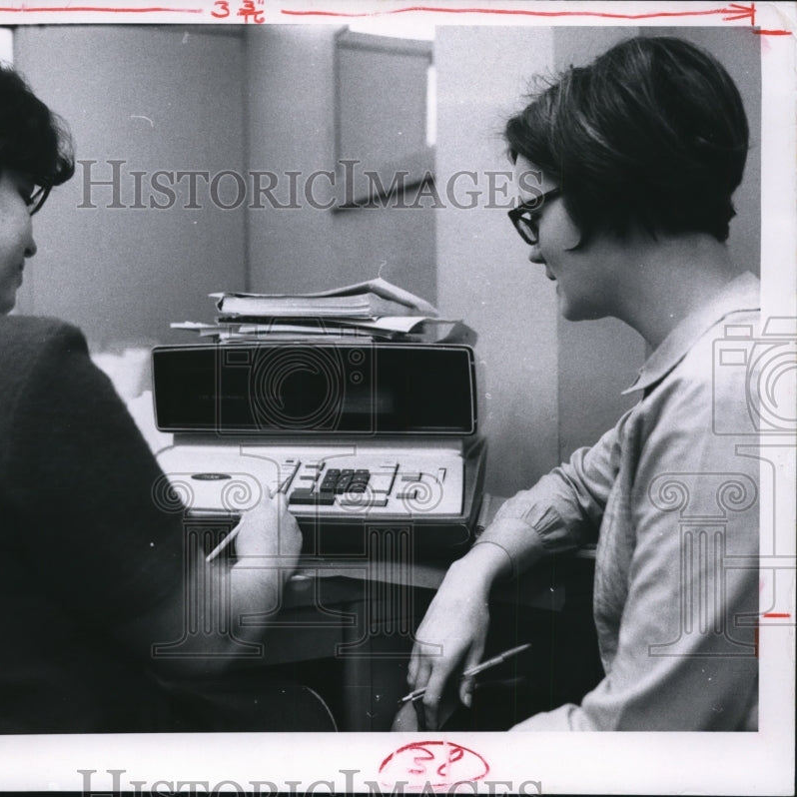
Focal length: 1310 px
Q1. The pen near x=471, y=670 and the woman wearing eyeglasses near x=2, y=434: distance?
[a] 73.0 cm
[b] 30.7 cm
[c] 47.4 cm
A1. c

Q2. How far does the pen near x=471, y=670 lie from the point of view of this shot?
[a] 120.0 cm
[b] 76.7 cm
A2. a

Q3. From this vantage point, how far off is the woman wearing eyeglasses near x=2, y=434?
[a] 178.4 cm
[b] 107.9 cm
[c] 65.3 cm
A3. b

Q4. How far does the point at x=34, y=635 lie from the point of view of this shot?
[a] 112.5 cm
[b] 213.7 cm
A4. a

Q5. Tell me the distance between the camera and the point at x=590, y=388.
[a] 219.4 cm
[b] 119.5 cm
A5. b

Q6. Depth of the point at x=398, y=391 from the viewer?
[a] 54.2 cm
[b] 256.4 cm
[c] 557.5 cm
[d] 117.9 cm
A6. d

Q7. Tell me how far it is between the point at x=398, y=391 and the point at x=34, y=635.
[a] 38.4 cm
[b] 20.8 cm
[c] 11.2 cm
A7. a

